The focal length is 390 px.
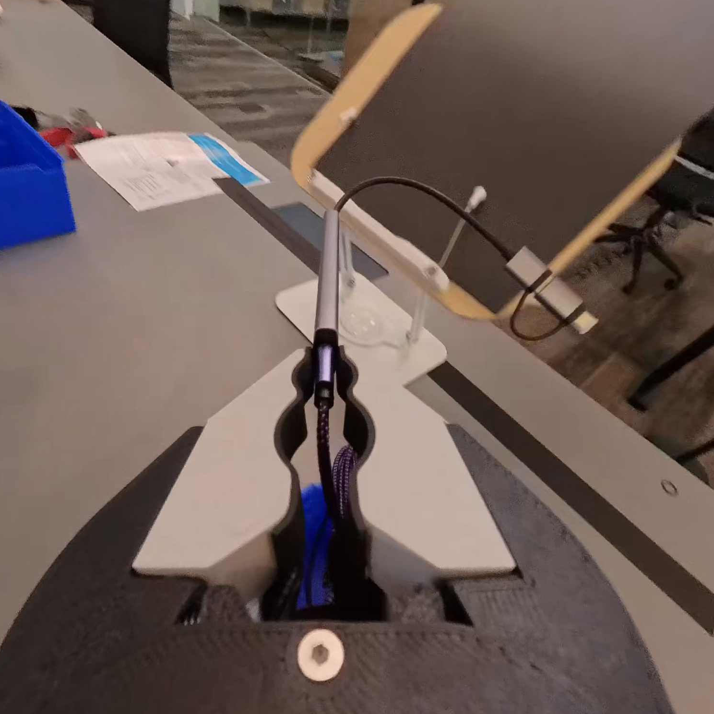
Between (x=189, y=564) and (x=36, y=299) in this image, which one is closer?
(x=189, y=564)

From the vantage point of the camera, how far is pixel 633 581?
40.5cm

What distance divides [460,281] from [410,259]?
0.053 m

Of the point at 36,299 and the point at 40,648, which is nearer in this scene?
the point at 40,648

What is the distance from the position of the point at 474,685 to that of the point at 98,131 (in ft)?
3.420

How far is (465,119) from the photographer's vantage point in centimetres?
42.3

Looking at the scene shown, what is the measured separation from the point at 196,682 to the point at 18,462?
1.365 ft

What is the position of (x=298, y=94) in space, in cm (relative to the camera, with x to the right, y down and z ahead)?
(-52.7, -220.2, 343.3)

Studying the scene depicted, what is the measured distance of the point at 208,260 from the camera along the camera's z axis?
0.594m

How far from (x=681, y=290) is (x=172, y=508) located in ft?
10.507

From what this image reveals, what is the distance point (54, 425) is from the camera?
360 mm

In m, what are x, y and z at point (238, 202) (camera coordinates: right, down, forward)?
(-0.225, -0.284, 0.728)

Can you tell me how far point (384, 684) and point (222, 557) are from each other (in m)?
0.031

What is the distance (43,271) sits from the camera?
0.497m

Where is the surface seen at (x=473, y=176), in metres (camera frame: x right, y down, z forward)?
(0.110, -0.173, 0.403)

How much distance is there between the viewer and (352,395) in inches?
4.15

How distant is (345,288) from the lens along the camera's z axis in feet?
1.999

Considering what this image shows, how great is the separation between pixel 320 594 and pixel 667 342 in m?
2.418

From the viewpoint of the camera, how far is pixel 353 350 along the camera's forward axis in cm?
53.4

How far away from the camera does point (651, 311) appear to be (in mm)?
2294
